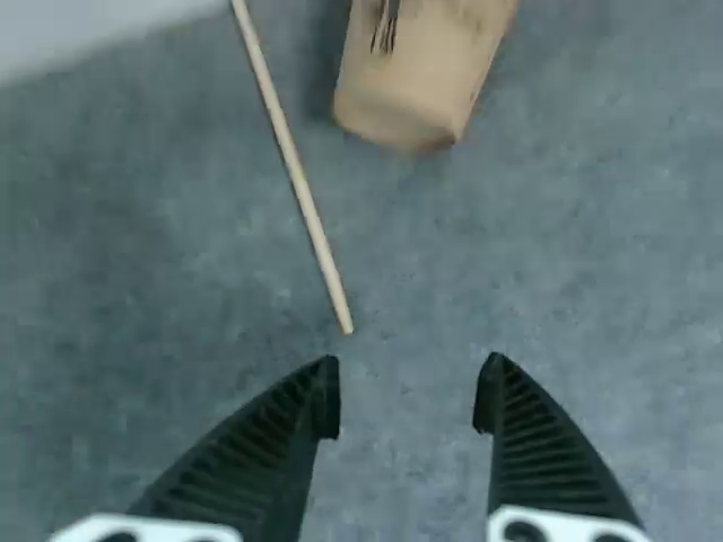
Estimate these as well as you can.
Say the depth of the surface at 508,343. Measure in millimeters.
The camera is 205 mm from the surface at 508,343.
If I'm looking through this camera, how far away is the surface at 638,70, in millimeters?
It's about 229 mm away.
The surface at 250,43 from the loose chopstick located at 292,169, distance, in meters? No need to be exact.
That's roughly 0.07 m.
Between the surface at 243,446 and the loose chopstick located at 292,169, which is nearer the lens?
I'd say the surface at 243,446.
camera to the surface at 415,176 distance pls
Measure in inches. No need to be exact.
Around 9 in.
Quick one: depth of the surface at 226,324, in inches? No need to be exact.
9 in from the camera.
